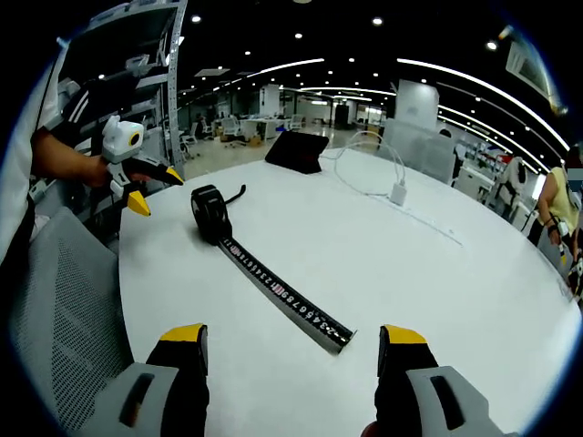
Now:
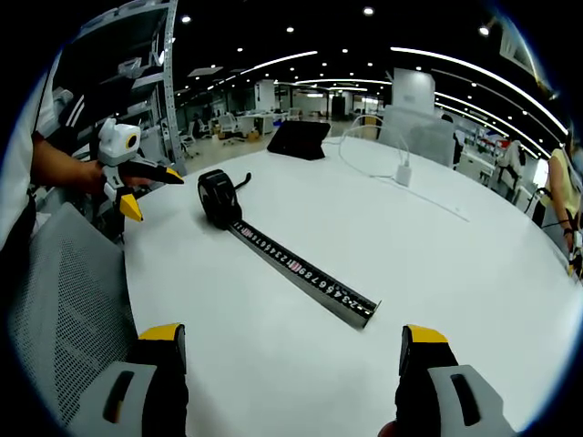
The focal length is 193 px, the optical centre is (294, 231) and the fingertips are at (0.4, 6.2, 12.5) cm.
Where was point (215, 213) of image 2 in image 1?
[206, 229]
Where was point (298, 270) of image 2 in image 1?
[280, 294]
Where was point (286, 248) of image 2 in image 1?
[271, 270]
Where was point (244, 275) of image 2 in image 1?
[230, 293]
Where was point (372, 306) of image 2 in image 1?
[348, 334]
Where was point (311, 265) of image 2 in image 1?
[293, 289]
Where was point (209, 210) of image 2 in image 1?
[201, 225]
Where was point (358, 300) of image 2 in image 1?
[335, 327]
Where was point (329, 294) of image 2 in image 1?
[308, 319]
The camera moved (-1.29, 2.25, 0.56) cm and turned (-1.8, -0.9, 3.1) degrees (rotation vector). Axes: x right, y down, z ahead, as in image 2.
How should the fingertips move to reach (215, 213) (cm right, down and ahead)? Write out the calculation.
Match in image 1: (206, 229)
Lens distortion: small
Without the rotation = (206, 229) rotated by (1.8, 0.9, -3.1) degrees = (209, 228)
Disparity in y = 228 - 213 = 15 px
Pixels from centre = 228 - 231 = -3 px
Depth = (focal length * move down - pixels from centre * move ahead) / disparity = (193 * 2.25 - (-3) * 0.56) / 15 = (434.25 - (-1.68)) / 15 = 435.93 / 15 = 29.1 cm
Right of the camera: about -12.6 cm
Down from the camera: about -3.0 cm
From the fingertips = (right, down, depth) - fingertips = (-12.6, -3.0, 29.1) - (0.4, 6.2, 12.5) = (-13.0, -9.2, 16.6) cm
Between the fingers? no
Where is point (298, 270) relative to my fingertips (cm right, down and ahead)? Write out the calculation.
Match in image 1: (280, 294)
Lens distortion: too large to triangulate
Depth by eye: about 21.4 cm
Right of the camera = (x - centre x) * depth / focal length = (298 - 294) * 21.4 / 193 = 0.4 cm
Down from the camera = (y - centre y) * depth / focal length = (270 - 231) * 21.4 / 193 = 4.3 cm
From the fingertips = (right, down, depth) - fingertips = (0.4, 4.3, 21.4) - (0.4, 6.2, 12.5) = (0.0, -1.9, 8.9) cm
Between the fingers? no
